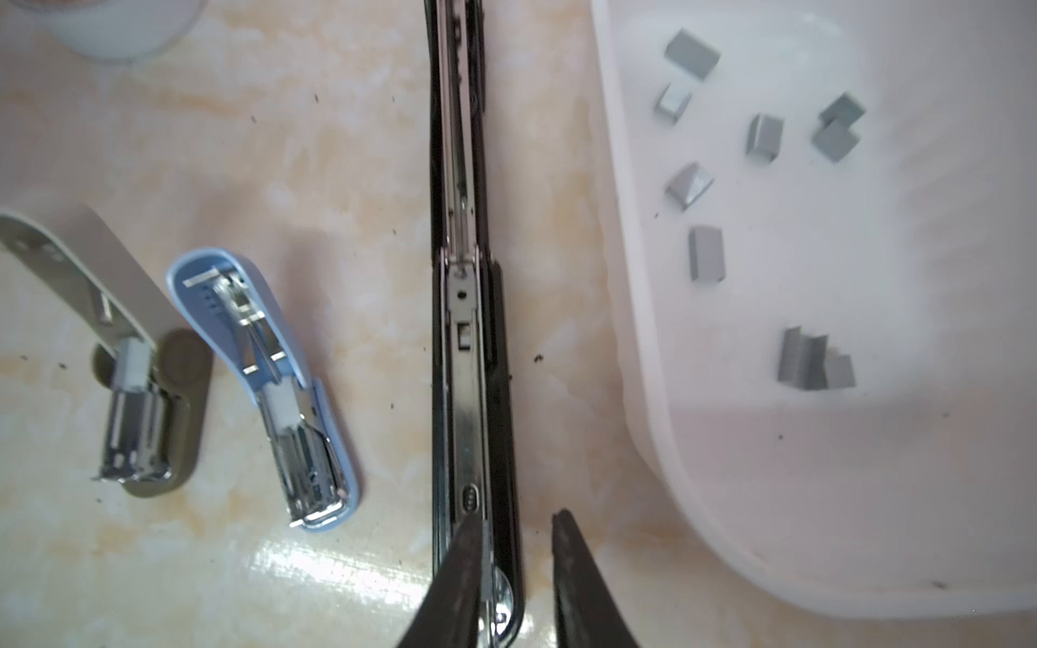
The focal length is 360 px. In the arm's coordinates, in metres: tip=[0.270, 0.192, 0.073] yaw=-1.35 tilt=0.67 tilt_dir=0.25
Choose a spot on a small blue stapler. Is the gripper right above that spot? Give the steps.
Small blue stapler: pixel (217, 287)
Where the gripper would land: (514, 495)
Gap right in the picture ≈ -0.114 m
Gap up in the picture ≈ 0.073 m
Picture right, in the arm's axes = (cos(yaw), sin(yaw)) = (cos(-1.35), sin(-1.35)) = (0.219, -0.976)
Picture up, in the arm's axes = (-sin(yaw), cos(yaw)) = (0.976, 0.219)
Move = gap right × picture right + gap up × picture up = -0.114 × (0.219, -0.976) + 0.073 × (0.976, 0.219) = (0.046, 0.127) m
Target = tip + move = (0.270, 0.192) + (0.046, 0.127) = (0.316, 0.319) m
Distance to move = √(0.046² + 0.127²) = 0.135 m
Lined up (within 0.02 m)? 0.135 ≥ 0.02, so no
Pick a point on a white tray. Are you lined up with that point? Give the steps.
White tray: pixel (859, 495)
Where the gripper would land: (514, 495)
Gap right in the picture ≈ 0.144 m
Gap up in the picture ≈ -0.006 m
Picture right, in the arm's axes = (cos(yaw), sin(yaw)) = (cos(-1.35), sin(-1.35)) = (0.219, -0.976)
Picture up, in the arm's axes = (-sin(yaw), cos(yaw)) = (0.976, 0.219)
Move = gap right × picture right + gap up × picture up = 0.144 × (0.219, -0.976) + (-0.006) × (0.976, 0.219) = (0.026, -0.142) m
Target = tip + move = (0.270, 0.192) + (0.026, -0.142) = (0.296, 0.050) m
Distance to move = √(0.026² + (-0.142)²) = 0.144 m
Lined up (within 0.02 m)? 0.144 ≥ 0.02, so no
